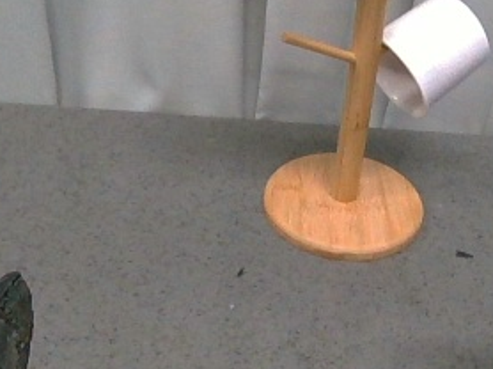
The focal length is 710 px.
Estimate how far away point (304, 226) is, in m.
0.55
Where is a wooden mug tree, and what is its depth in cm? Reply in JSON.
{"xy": [341, 204], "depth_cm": 57.6}
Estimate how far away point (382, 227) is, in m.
0.55
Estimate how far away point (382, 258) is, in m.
0.54
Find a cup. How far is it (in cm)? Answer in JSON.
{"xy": [437, 43], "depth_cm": 50.2}
